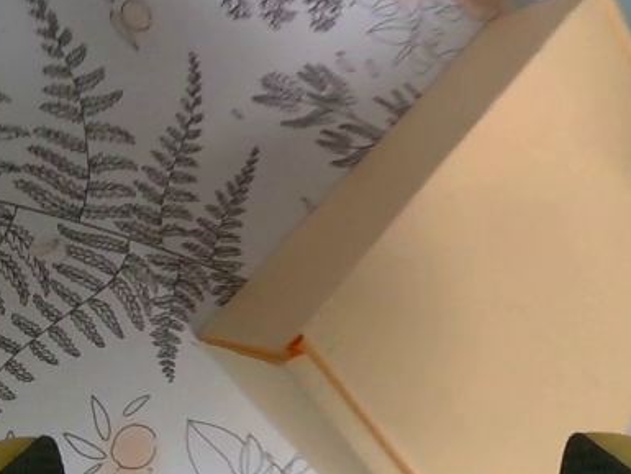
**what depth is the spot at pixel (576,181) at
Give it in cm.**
17.6 centimetres.

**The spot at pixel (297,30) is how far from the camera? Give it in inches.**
6.9 inches.

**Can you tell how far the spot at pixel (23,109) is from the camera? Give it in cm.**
13.3 centimetres.

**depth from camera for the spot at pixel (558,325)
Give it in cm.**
16.8 centimetres.

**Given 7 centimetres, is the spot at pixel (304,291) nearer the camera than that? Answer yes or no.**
No.

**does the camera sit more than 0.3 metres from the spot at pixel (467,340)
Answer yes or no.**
No.

